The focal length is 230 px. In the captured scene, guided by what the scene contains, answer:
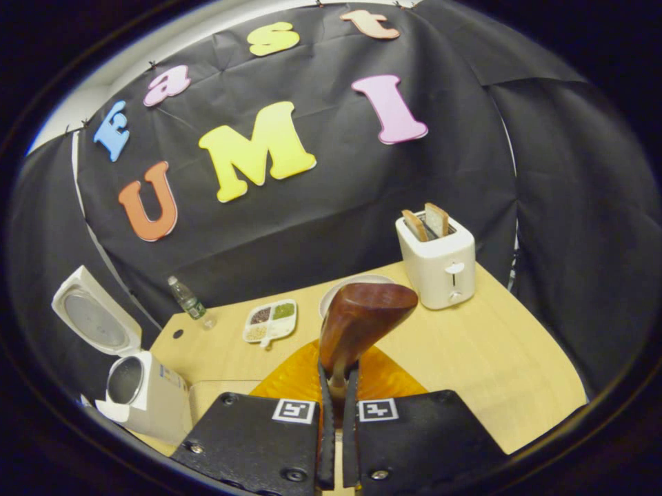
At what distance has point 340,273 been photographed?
76.2 cm

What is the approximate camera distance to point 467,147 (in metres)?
0.583

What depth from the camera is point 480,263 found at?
0.754 metres

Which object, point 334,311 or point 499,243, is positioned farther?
point 499,243

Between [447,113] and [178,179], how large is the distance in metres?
0.978

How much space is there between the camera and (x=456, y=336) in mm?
337

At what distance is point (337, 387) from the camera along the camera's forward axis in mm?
89

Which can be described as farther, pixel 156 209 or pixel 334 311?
pixel 156 209

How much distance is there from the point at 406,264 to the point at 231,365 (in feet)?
1.751

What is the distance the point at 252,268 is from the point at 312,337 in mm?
391

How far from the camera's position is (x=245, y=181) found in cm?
64.5

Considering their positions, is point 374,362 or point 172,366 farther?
point 172,366

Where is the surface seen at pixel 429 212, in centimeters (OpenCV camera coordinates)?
(22.8, -9.4, 46.8)

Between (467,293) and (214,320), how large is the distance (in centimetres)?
74.0

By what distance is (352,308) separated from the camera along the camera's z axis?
7.6 cm

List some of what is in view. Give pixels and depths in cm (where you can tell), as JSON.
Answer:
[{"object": "wooden spoon", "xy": [360, 324], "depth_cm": 7.7}, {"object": "small bottle", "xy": [187, 300], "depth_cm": 55.5}, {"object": "toaster", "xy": [440, 258], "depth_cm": 35.4}, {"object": "rice cooker", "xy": [140, 393]}, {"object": "worktop", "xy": [498, 372], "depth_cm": 22.2}, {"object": "plate", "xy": [327, 300]}]

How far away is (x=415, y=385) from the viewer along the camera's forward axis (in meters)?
0.079

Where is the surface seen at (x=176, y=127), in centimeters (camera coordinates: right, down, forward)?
(-57.8, -51.2, 54.2)
